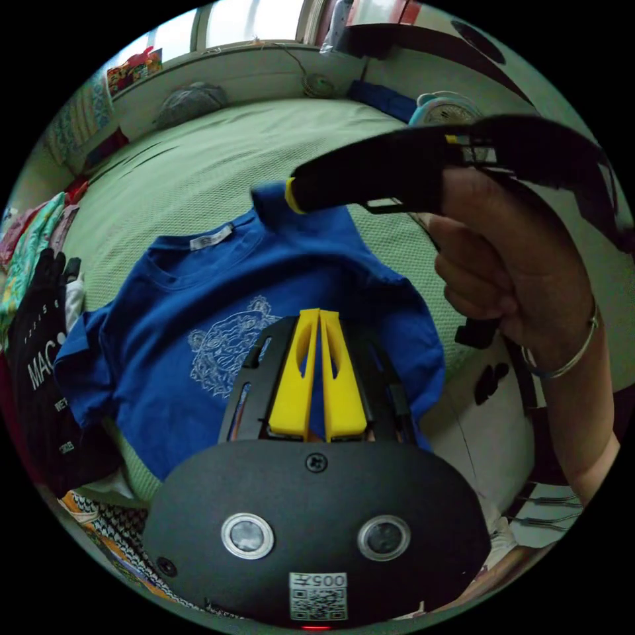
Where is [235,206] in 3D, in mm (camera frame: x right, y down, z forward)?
(-146, -201, 267)

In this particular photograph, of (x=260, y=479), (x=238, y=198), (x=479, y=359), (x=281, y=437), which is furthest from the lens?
(x=479, y=359)

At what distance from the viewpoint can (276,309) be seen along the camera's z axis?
226 mm

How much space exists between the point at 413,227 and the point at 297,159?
29.9 centimetres

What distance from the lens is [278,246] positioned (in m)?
0.24

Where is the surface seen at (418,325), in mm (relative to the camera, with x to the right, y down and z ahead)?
(139, 4, 237)

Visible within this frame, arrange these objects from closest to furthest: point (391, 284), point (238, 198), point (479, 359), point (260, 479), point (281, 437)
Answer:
1. point (260, 479)
2. point (281, 437)
3. point (391, 284)
4. point (238, 198)
5. point (479, 359)

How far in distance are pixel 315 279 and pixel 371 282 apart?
0.07 m

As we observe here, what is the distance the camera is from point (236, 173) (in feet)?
0.94

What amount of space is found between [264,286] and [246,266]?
1.39 inches

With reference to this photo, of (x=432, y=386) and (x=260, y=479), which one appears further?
(x=432, y=386)

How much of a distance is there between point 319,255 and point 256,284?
0.308 ft

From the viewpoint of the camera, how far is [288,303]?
0.751ft

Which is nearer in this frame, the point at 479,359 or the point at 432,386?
the point at 432,386

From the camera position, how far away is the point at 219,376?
19.6 centimetres

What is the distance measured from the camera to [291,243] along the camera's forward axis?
0.24 metres

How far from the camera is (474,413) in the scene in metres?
0.75

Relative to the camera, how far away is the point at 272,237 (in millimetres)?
241

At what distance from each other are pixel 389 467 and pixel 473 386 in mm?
1163

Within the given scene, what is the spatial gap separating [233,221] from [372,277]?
0.23m

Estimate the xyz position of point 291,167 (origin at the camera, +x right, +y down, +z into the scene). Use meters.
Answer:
(-0.060, -0.338, 0.318)

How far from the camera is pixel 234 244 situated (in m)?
0.24
